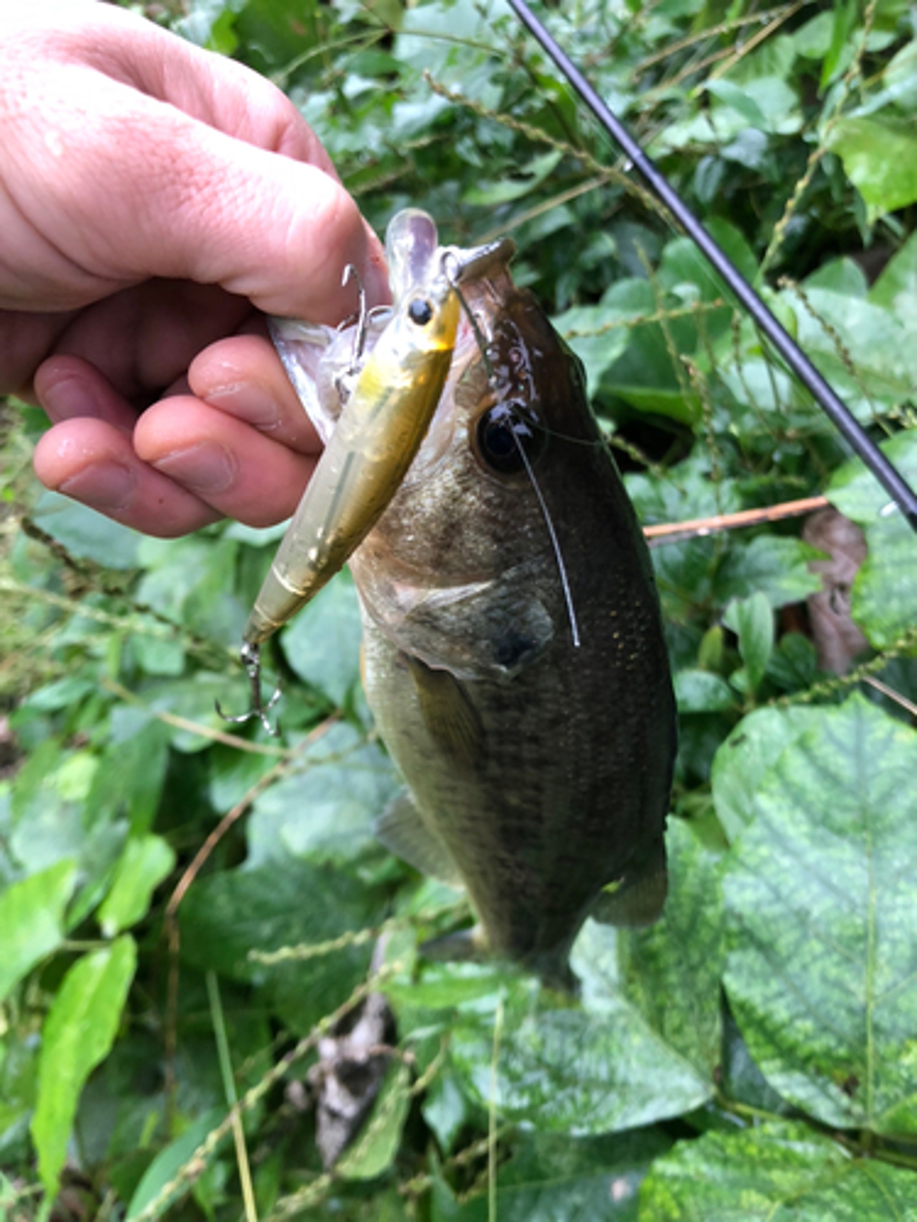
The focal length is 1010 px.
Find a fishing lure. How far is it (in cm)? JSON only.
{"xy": [360, 419], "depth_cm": 18.7}
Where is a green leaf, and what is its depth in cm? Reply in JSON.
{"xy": [77, 1047], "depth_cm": 35.4}
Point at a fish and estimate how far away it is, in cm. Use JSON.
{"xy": [519, 646], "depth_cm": 25.1}
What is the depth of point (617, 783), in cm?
26.7
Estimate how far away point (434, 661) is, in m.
0.26
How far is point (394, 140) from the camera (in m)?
0.45
